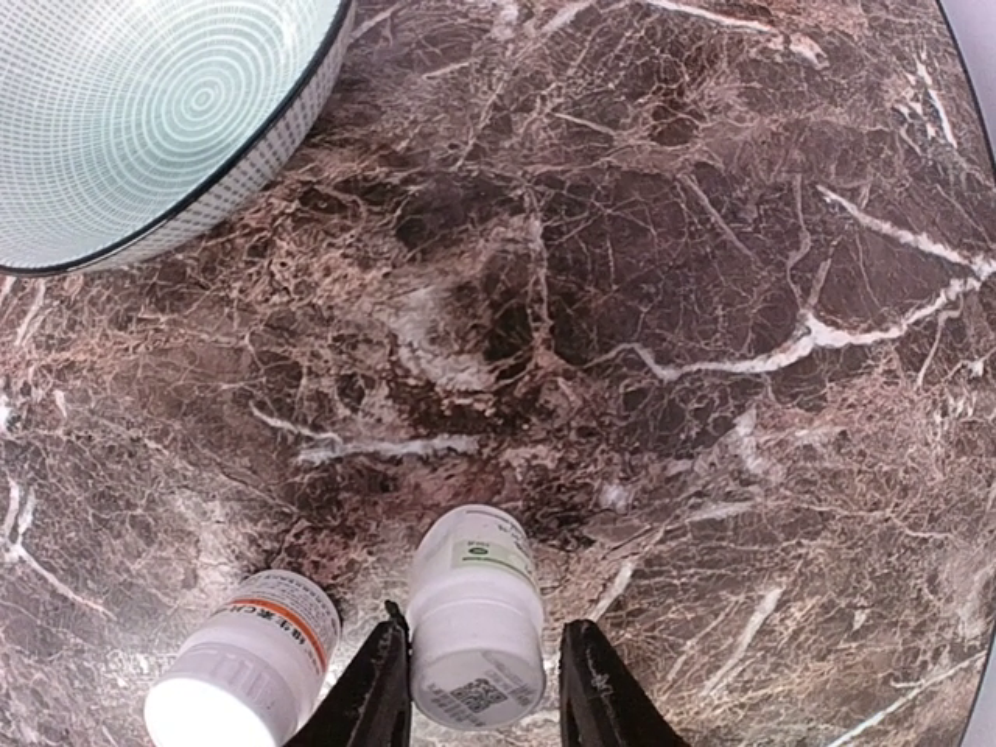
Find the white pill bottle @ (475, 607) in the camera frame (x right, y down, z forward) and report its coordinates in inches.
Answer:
(-0.1, 1.7, 3.6)
